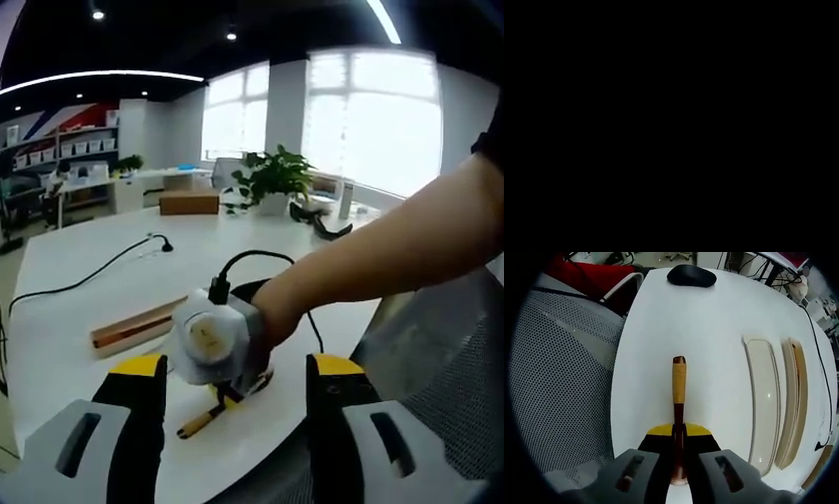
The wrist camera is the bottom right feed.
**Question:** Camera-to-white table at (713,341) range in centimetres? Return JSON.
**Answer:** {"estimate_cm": 13.7}

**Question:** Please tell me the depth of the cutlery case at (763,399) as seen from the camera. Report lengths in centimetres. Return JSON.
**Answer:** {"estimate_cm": 11.6}

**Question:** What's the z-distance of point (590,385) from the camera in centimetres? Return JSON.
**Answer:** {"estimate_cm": 12.3}

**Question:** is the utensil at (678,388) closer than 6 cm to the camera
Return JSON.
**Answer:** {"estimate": false}

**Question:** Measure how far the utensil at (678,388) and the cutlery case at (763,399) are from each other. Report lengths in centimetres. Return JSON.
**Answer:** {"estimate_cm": 11.8}

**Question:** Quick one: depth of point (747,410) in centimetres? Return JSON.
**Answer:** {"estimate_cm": 11.6}

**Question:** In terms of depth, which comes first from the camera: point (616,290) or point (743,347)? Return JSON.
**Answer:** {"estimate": "point (743,347)"}

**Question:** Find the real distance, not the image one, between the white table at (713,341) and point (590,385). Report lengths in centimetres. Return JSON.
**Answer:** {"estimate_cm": 18.2}

